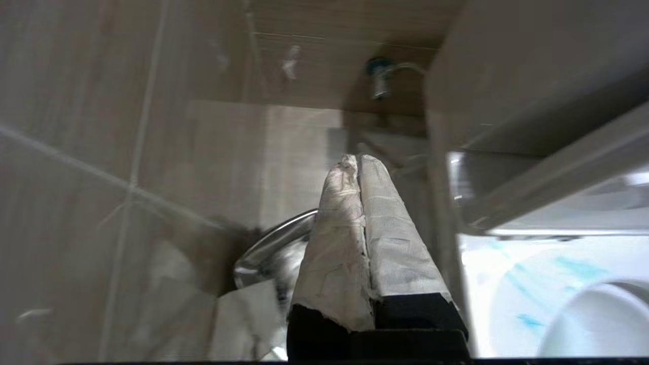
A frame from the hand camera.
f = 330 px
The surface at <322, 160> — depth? 812 mm.
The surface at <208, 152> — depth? 355 mm.
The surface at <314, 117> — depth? 832 mm.
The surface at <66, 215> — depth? 137 mm.
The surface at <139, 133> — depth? 201 mm.
